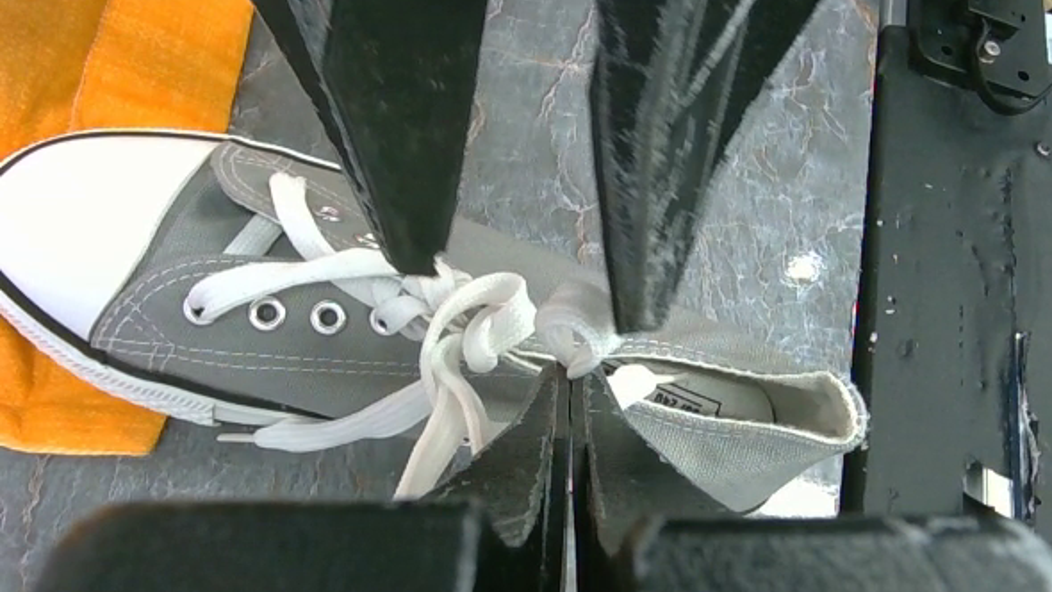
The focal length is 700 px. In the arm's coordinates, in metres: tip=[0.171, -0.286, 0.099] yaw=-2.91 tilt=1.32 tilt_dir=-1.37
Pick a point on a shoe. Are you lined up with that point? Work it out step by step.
Shoe: at (204, 273)
Going straight down, the gripper lands at: (573, 380)
Gap right in the picture: about -0.094 m
Gap up in the picture: about 0.037 m
Picture right, in the arm's axes = (cos(yaw), sin(yaw)) = (cos(-2.91), sin(-2.91)) = (-0.973, -0.230)
Picture up, in the arm's axes = (-sin(yaw), cos(yaw)) = (0.230, -0.973)
Move = gap right * picture right + gap up * picture up = -0.094 * (-0.973, -0.230) + 0.037 * (0.230, -0.973) = (0.100, -0.014) m
New position = tip + move = (0.171, -0.286) + (0.100, -0.014) = (0.271, -0.300) m
Distance to move = sqrt(0.100^2 + (-0.014)^2) = 0.101 m
Lined up (within 0.02 m)? 0.101 >= 0.02, so no
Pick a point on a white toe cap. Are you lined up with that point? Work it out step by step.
White toe cap: at (84, 197)
Going straight down, the gripper lands at: (573, 380)
Gap right in the picture: about -0.132 m
Gap up in the picture: about 0.060 m
Picture right, in the arm's axes = (cos(yaw), sin(yaw)) = (cos(-2.91), sin(-2.91)) = (-0.973, -0.230)
Picture up, in the arm's axes = (-sin(yaw), cos(yaw)) = (0.230, -0.973)
Move = gap right * picture right + gap up * picture up = -0.132 * (-0.973, -0.230) + 0.060 * (0.230, -0.973) = (0.142, -0.028) m
New position = tip + move = (0.171, -0.286) + (0.142, -0.028) = (0.313, -0.314) m
Distance to move = sqrt(0.142^2 + (-0.028)^2) = 0.145 m
Lined up (within 0.02 m)? 0.145 >= 0.02, so no
